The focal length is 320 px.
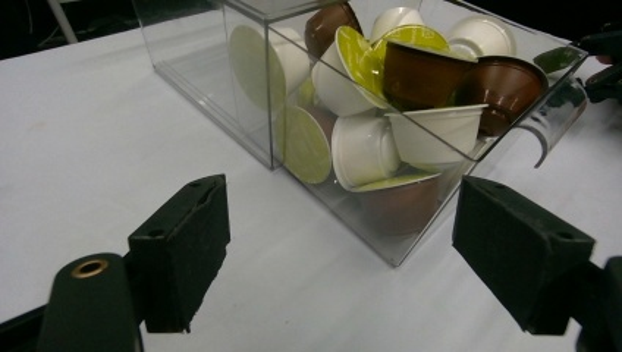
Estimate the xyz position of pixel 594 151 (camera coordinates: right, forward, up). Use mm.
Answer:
(299, 330, 25)

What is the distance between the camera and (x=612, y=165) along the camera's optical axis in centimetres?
31.9

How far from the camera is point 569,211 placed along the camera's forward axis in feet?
0.892

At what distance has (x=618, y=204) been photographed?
0.928 ft

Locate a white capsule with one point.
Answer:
[363, 151]

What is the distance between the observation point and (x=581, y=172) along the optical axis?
0.307 m

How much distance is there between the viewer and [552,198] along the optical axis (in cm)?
28.0

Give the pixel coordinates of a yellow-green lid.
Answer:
[304,143]

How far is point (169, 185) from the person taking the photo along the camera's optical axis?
0.251m

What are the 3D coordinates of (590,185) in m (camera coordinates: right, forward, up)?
(0.264, 0.296, -0.010)

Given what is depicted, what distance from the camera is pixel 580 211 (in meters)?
0.273

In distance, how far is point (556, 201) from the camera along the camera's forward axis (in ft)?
0.915
